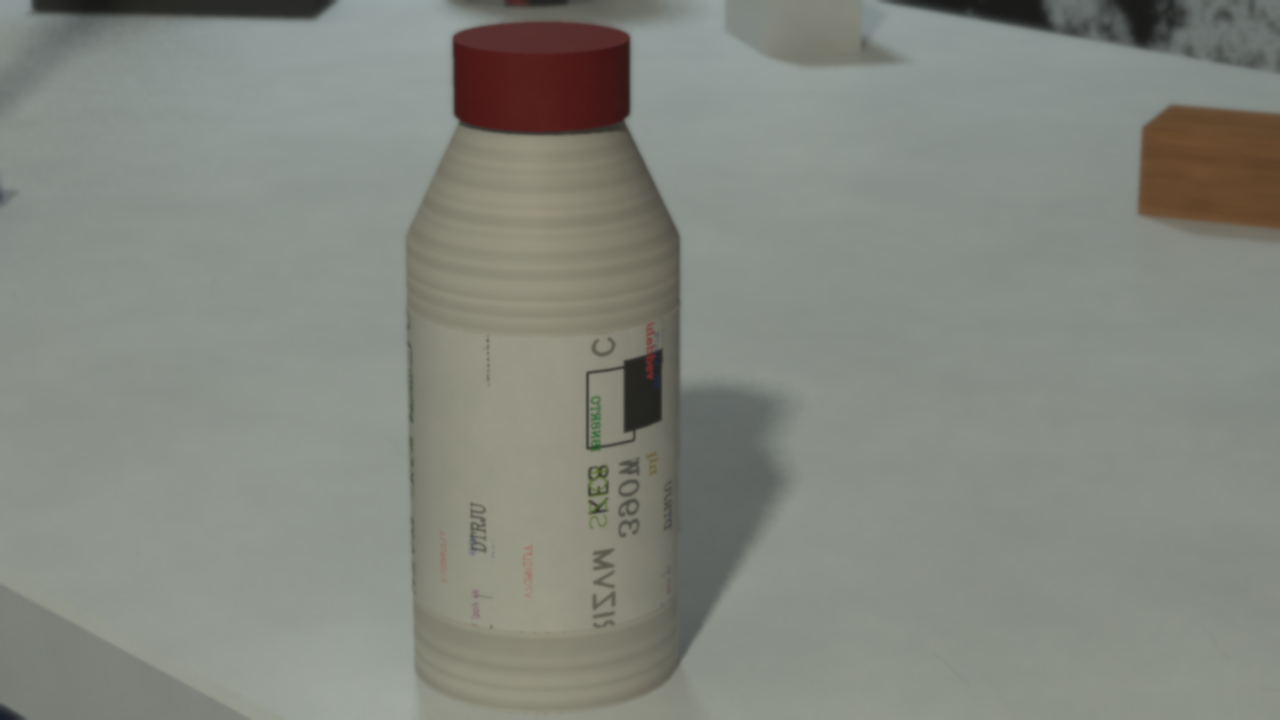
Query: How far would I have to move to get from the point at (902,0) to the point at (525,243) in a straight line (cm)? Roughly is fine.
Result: Around 114 cm.
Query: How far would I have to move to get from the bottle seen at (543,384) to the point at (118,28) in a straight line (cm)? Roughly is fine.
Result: Around 68 cm.
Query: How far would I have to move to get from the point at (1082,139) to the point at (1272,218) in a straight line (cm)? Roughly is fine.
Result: Around 12 cm.
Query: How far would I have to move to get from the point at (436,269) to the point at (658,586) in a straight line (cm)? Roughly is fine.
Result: Around 7 cm.
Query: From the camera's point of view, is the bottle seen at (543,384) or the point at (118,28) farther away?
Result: The point at (118,28).
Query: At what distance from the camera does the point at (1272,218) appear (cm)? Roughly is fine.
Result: Around 83 cm.
